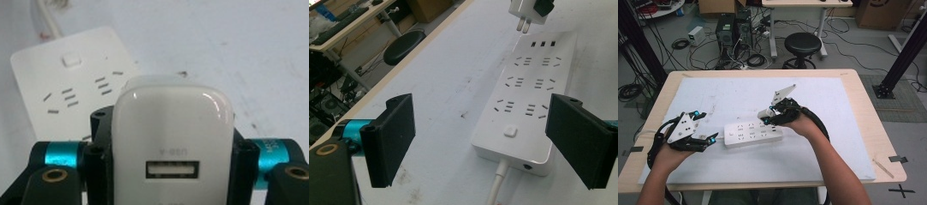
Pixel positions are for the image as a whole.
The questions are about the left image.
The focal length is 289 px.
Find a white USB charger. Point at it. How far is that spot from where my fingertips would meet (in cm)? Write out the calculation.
Where the fingertips would meet: pixel (159, 161), depth ≈ 11.2 cm
White USB charger: pixel (173, 179), depth ≈ 7.9 cm
Forward = object depth − fingertip depth = 7.9 − 11.2 = -3.3 cm
Right of the fingertips ≈ 0.1 cm
Down from the fingertips ≈ 0.3 cm
Total distance = √(forward² + right² + down²) = √((-3.3)² + 0.1² + 0.3²) = 3.3 cm
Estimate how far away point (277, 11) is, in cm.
30.3
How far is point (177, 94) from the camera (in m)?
0.07
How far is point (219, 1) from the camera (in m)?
0.31
